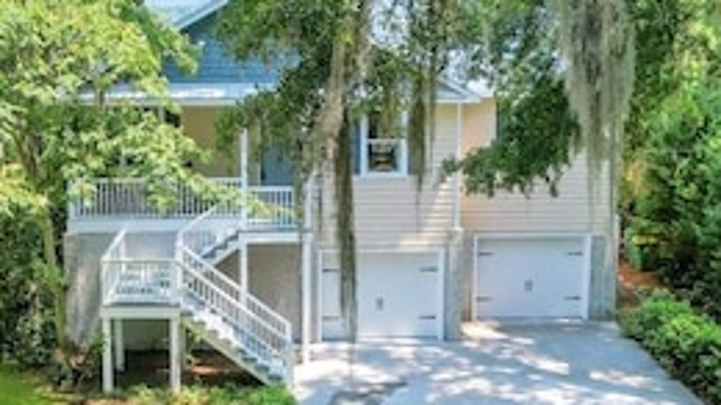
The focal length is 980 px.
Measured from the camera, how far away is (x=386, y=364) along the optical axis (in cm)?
1533

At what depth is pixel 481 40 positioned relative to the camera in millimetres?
11938

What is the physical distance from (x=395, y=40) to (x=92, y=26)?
3923 millimetres

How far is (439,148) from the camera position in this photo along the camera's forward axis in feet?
54.2

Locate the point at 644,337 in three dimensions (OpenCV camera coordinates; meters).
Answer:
(4.64, 2.20, 16.11)

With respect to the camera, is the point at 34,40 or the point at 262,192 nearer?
the point at 34,40

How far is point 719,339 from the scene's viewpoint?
13.8 m

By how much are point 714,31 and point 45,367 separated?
10.7 m

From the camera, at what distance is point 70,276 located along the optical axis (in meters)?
15.6

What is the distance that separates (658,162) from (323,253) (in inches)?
345

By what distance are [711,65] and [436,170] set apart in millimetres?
4987

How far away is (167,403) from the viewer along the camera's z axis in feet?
43.7

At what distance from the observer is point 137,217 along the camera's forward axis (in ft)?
52.0

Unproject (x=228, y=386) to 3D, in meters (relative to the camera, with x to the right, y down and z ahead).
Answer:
(-1.91, 2.67, 14.01)

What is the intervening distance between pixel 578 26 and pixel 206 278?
685 centimetres

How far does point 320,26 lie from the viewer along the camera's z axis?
10.7 meters

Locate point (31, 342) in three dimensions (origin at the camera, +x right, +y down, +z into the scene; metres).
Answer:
(-5.16, 2.20, 15.10)

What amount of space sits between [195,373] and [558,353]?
5.82 meters

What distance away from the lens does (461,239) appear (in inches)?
680
